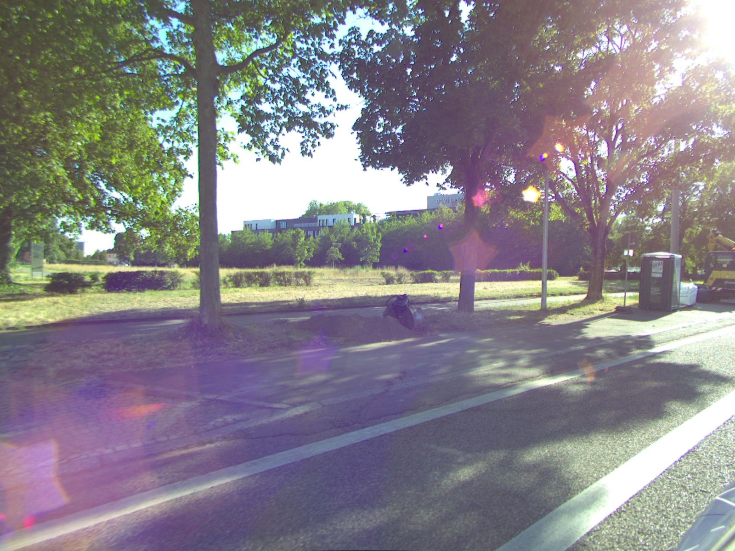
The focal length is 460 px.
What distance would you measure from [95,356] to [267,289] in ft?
38.8

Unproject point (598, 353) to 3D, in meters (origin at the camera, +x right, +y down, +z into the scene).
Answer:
(4.39, 1.43, 8.73)

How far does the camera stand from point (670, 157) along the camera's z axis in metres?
19.3

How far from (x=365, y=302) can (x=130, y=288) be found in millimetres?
9022

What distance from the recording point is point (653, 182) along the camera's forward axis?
18.7 metres

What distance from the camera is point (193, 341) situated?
303 inches

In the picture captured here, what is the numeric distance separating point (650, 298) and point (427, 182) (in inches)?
472

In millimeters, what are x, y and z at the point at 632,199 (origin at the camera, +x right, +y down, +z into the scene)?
(10695, -2978, 18469)

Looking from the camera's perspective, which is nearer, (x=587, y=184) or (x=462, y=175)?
(x=462, y=175)

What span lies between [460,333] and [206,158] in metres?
6.40

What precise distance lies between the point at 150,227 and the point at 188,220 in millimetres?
1786

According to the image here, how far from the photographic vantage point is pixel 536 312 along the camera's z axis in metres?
14.6

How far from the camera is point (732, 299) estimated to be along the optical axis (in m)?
25.0

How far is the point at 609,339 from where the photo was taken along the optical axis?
10.3 meters

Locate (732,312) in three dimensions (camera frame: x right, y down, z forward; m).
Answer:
(14.04, 1.37, 17.71)

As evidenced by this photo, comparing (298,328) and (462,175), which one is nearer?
(298,328)

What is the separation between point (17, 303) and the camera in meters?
11.7

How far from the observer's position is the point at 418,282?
83.3 feet

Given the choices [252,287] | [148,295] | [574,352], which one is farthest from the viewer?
[252,287]

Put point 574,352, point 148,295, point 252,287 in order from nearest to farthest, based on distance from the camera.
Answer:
point 574,352 → point 148,295 → point 252,287

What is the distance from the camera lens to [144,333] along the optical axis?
8.12 metres

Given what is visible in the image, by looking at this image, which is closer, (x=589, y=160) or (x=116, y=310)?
(x=116, y=310)

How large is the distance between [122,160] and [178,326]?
1061cm
